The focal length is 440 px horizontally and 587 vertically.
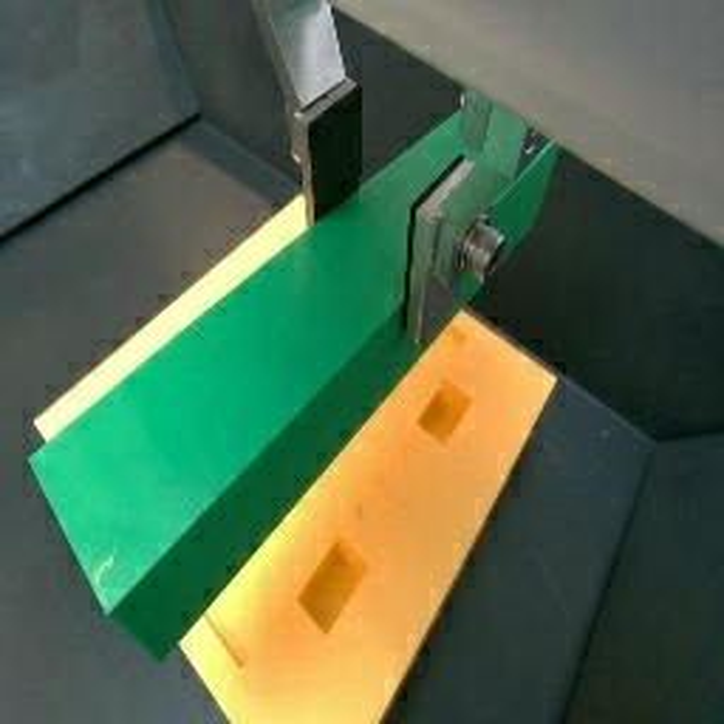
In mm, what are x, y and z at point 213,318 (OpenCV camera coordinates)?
(-38, -9, 121)

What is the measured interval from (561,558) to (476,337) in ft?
0.392

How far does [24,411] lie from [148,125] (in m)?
0.283

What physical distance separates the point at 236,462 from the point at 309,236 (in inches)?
2.51

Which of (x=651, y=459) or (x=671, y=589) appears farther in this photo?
(x=651, y=459)

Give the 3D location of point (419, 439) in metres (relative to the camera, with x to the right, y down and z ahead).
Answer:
(0.039, 0.034, 0.259)

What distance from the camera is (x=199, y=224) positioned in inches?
17.18

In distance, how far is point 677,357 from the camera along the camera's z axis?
29.1 cm

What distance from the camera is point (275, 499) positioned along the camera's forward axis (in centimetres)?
11.3

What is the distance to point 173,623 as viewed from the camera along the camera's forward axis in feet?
0.331

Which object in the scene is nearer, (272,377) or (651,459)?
(272,377)

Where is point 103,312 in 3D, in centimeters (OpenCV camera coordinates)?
(-21.5, -3.2, 37.6)

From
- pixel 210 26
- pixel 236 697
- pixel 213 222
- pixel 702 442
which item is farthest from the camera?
pixel 210 26

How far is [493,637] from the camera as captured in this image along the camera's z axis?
0.258 m

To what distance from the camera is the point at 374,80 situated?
38.0 cm

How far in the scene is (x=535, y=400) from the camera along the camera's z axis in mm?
274

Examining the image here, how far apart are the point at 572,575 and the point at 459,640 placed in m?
0.082

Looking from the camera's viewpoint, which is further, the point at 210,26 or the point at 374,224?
the point at 210,26

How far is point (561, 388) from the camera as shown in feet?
1.137

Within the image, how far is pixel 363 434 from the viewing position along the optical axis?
0.890ft

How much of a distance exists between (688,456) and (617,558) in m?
0.071

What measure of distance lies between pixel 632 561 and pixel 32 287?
493mm

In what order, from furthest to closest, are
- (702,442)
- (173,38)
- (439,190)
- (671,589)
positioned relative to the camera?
1. (173,38)
2. (702,442)
3. (671,589)
4. (439,190)
